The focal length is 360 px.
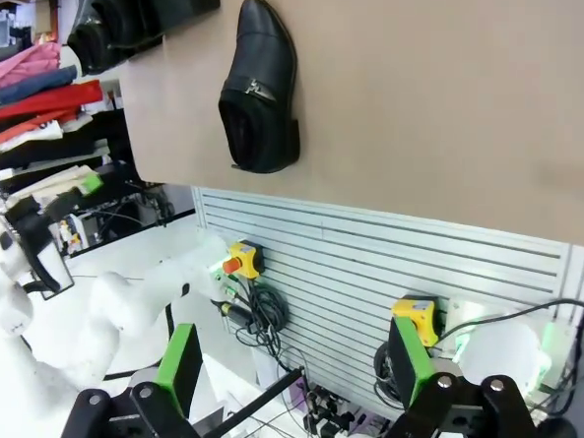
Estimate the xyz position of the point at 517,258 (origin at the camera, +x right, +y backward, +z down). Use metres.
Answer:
(0.356, -0.484, 0.061)

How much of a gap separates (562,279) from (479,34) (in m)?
0.381

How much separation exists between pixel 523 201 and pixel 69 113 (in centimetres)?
209.1

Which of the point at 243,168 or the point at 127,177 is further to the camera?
the point at 127,177

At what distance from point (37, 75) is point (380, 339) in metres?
2.055

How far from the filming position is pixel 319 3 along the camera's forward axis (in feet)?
1.406

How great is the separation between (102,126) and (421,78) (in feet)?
6.543

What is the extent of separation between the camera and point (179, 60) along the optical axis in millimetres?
691

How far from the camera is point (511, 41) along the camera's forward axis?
289mm

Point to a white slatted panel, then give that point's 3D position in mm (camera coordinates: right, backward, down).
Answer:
(387,269), at (187, -677, 98)

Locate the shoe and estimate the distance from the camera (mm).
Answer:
(259, 87), 470 mm

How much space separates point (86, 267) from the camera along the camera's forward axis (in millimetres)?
1094

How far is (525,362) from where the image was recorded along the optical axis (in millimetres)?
472

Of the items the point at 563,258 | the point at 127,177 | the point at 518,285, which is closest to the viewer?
the point at 563,258

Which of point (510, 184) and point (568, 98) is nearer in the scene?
point (568, 98)

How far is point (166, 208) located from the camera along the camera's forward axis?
3.036m

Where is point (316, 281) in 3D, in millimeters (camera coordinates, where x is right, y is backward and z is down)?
(59, -837, 147)

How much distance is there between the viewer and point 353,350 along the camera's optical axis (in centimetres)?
82.3

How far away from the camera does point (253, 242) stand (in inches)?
37.78
